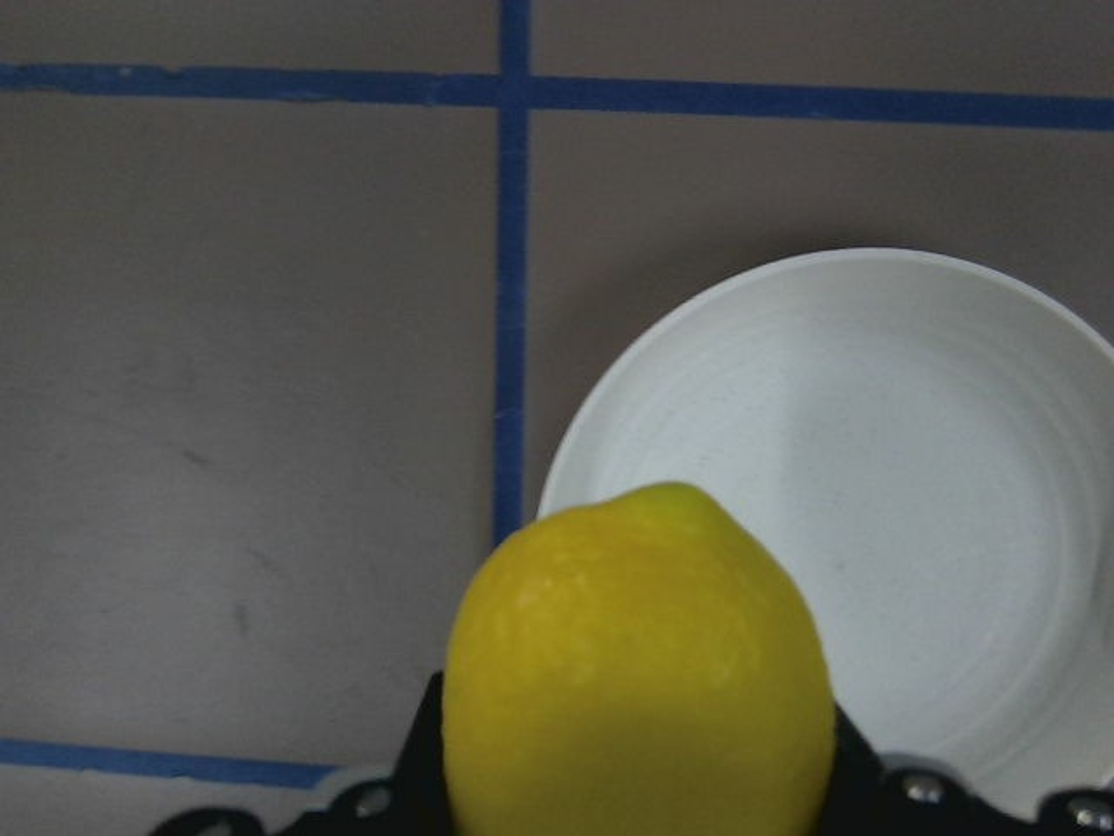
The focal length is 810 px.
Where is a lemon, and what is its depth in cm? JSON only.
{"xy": [639, 688], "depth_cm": 11.7}
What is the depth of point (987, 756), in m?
0.269
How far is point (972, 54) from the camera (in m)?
0.250
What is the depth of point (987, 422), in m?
0.259
